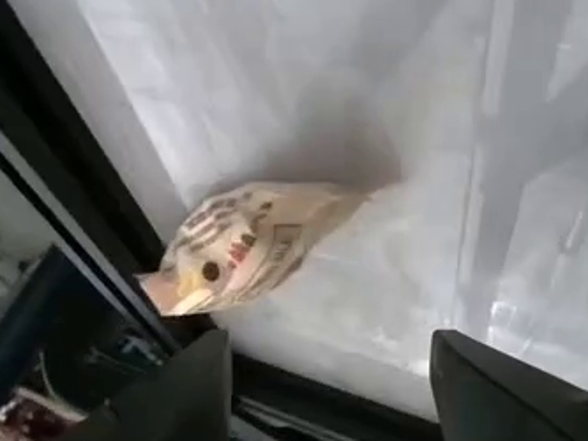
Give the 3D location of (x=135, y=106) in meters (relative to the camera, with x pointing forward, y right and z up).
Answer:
(0.121, -0.033, 0.024)

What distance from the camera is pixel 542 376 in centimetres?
7.7

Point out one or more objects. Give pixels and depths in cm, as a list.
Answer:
- pale tan twisted-wrapper candy (244, 247): 10.9 cm

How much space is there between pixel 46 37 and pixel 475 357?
0.10 metres

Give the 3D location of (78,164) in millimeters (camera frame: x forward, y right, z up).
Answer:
(141, -53, 14)

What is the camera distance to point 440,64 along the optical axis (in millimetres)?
82

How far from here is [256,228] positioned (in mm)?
106

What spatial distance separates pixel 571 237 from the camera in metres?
0.10

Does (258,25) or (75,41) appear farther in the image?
(75,41)

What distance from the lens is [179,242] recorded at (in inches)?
5.43

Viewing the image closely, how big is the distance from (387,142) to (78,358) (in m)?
0.20

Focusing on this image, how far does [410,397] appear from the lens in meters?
0.21

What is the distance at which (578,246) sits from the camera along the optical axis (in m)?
0.10

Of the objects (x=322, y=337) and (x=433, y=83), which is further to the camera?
(x=322, y=337)

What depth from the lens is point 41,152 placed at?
132 mm

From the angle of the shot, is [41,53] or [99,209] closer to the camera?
[41,53]

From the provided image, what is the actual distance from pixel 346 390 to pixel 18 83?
16.8 cm
